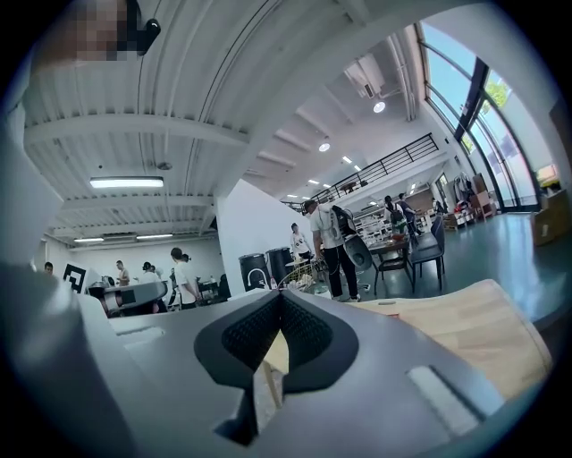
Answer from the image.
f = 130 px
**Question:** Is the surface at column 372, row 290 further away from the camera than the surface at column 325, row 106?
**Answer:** No.

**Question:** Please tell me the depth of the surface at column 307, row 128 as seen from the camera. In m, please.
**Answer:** I'd say 5.33m.

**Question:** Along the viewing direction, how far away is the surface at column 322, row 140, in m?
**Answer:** The depth is 6.18m.

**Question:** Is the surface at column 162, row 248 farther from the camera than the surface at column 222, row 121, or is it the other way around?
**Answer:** The surface at column 162, row 248 sits farther back.

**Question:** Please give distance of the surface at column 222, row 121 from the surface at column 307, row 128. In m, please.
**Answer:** Around 5.42m, point to point.

